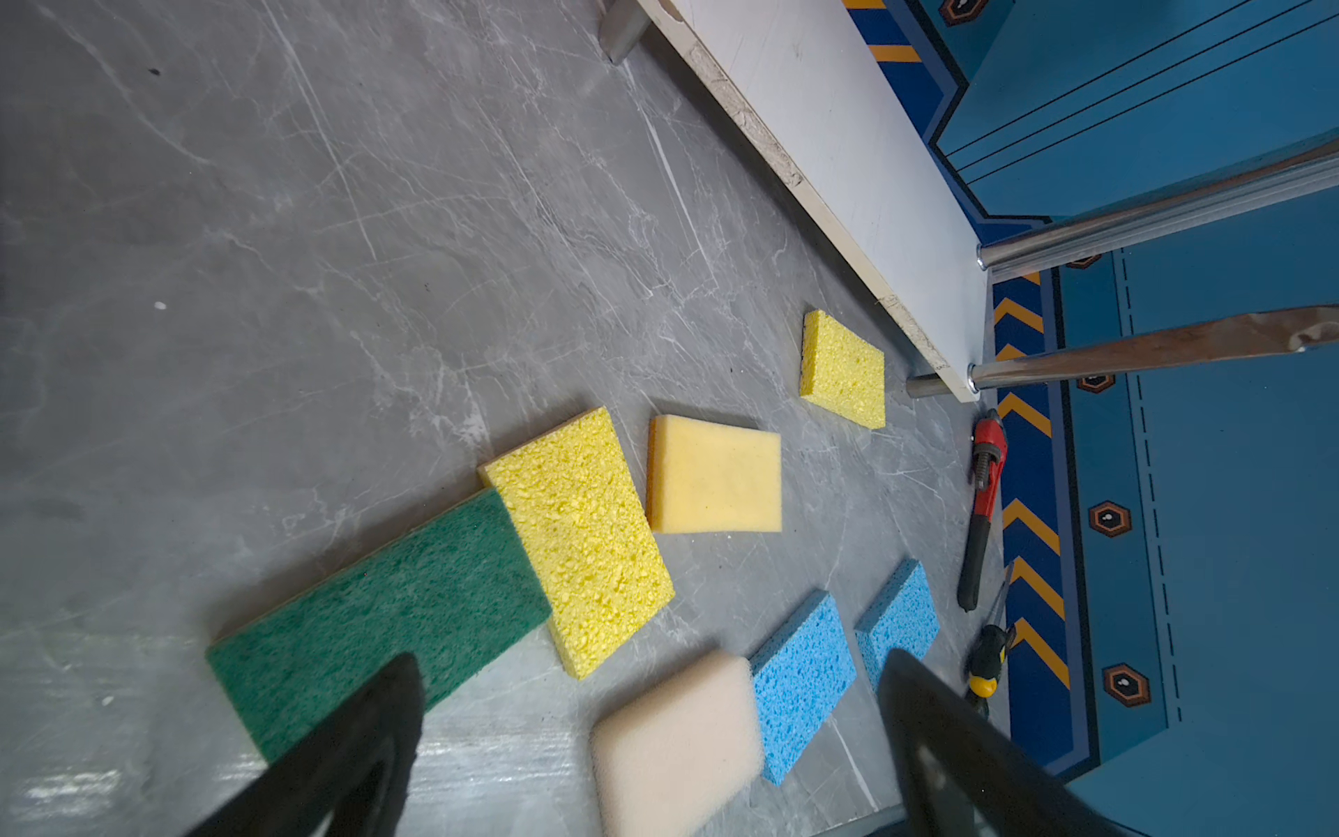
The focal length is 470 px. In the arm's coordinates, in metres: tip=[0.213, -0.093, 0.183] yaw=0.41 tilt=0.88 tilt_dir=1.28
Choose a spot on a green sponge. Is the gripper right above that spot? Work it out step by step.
Green sponge: at (377, 616)
Going straight down, the gripper lands at: (449, 577)
Offset right in the picture ≈ -0.027 m
Offset up in the picture ≈ -0.011 m
Picture right, in the arm's axes = (cos(yaw), sin(yaw)) = (cos(0.41), sin(0.41)) = (0.917, 0.399)
Picture up, in the arm's axes = (-sin(yaw), cos(yaw)) = (-0.399, 0.917)
Move = offset right · picture right + offset up · picture up = -0.027 · (0.917, 0.399) + (-0.011) · (-0.399, 0.917) = (-0.020, -0.021) m
Goal = tip + move = (0.213, -0.093) + (-0.020, -0.021) = (0.193, -0.114) m
Distance to move = √((-0.020)² + (-0.021)²) = 0.029 m
Lined up (within 0.02 m)? 0.029 ≥ 0.02, so no
